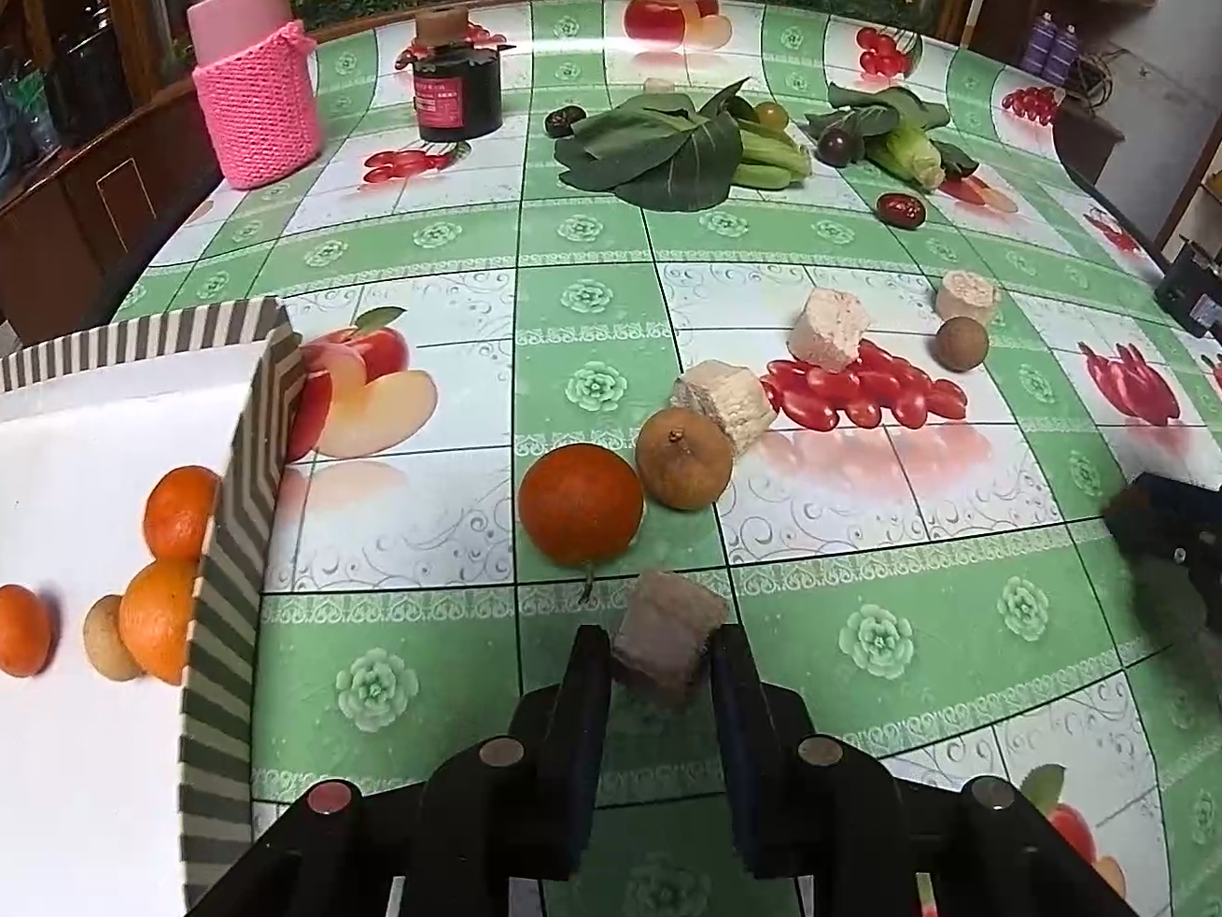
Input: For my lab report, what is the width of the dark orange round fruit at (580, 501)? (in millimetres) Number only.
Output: 30
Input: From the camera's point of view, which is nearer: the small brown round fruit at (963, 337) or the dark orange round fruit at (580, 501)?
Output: dark orange round fruit
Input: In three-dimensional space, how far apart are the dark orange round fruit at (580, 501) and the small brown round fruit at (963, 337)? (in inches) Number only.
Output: 6.5
